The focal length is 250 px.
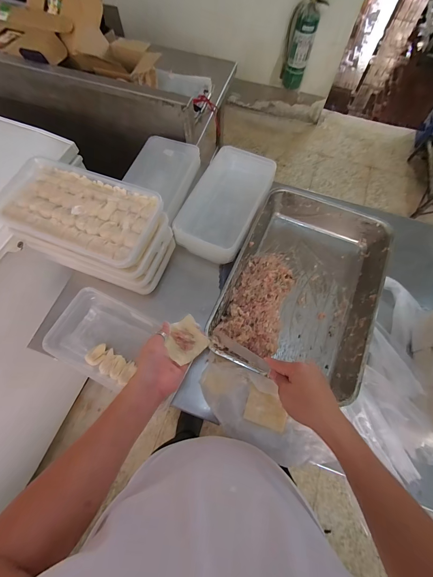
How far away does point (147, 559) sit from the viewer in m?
0.22

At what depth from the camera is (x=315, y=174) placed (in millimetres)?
2113

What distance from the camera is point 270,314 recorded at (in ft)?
1.94

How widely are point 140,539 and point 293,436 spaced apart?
1.309 ft

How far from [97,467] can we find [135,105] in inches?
39.45

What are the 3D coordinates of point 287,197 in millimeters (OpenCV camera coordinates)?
(200, -254, 705)

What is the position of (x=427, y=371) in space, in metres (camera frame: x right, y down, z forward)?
(0.458, 0.181, 0.546)

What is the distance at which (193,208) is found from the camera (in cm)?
70.4

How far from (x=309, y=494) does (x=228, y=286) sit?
133.8 centimetres

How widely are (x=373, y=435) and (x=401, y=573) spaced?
27.3cm

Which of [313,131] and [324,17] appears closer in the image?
[324,17]

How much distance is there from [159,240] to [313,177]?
1.98m

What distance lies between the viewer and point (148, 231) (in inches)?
19.67

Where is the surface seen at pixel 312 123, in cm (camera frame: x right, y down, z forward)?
(89.5, -154.3, 234.7)

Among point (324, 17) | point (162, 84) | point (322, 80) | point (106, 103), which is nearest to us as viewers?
point (106, 103)

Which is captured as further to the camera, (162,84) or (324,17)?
(324,17)

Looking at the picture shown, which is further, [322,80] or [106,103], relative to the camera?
[322,80]

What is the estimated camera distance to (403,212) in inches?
78.38

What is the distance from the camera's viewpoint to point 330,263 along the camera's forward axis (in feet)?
2.31

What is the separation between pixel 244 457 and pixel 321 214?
2.037 ft

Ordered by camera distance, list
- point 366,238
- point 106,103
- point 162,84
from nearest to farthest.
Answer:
1. point 366,238
2. point 106,103
3. point 162,84

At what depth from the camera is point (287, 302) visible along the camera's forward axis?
664mm

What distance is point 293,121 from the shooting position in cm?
239.7
